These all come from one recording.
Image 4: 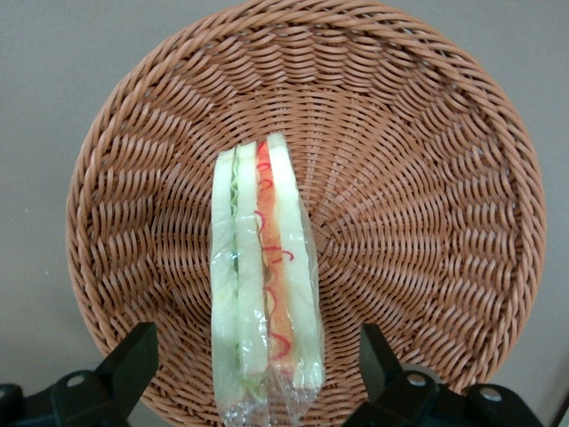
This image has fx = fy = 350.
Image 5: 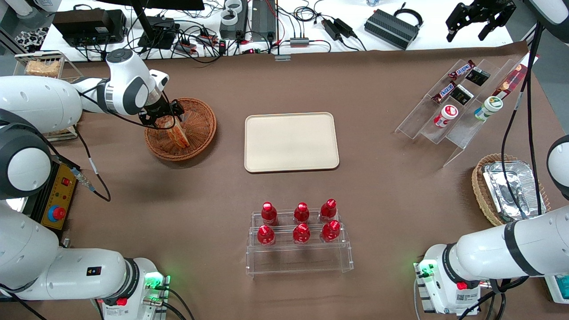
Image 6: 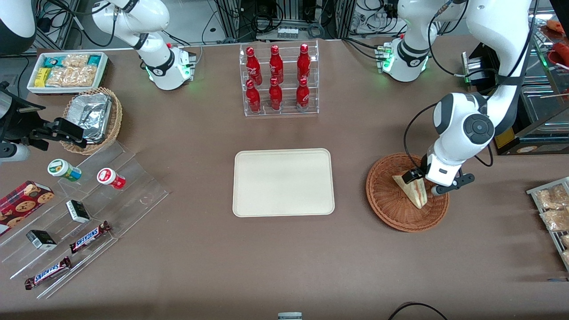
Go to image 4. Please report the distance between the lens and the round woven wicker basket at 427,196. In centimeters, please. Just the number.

24.7

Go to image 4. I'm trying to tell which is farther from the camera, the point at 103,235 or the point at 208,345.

point at 208,345

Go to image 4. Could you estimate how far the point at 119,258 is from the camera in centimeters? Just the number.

23.2

